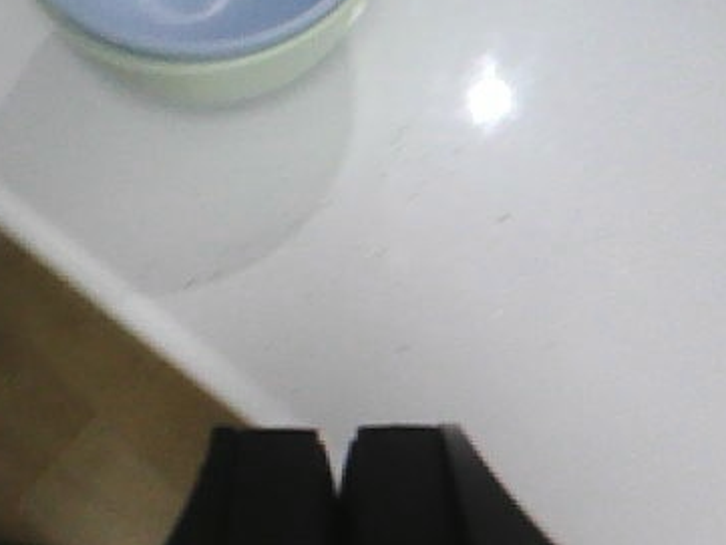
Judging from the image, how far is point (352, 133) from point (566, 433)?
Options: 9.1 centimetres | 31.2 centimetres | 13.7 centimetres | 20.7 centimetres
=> 13.7 centimetres
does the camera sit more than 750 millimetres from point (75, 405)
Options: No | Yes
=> Yes
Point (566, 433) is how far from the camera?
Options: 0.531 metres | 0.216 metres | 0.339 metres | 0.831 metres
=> 0.339 metres
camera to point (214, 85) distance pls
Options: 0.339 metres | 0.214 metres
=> 0.339 metres
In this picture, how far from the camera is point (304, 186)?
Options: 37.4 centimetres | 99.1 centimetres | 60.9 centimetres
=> 37.4 centimetres
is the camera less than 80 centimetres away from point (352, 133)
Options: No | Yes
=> Yes
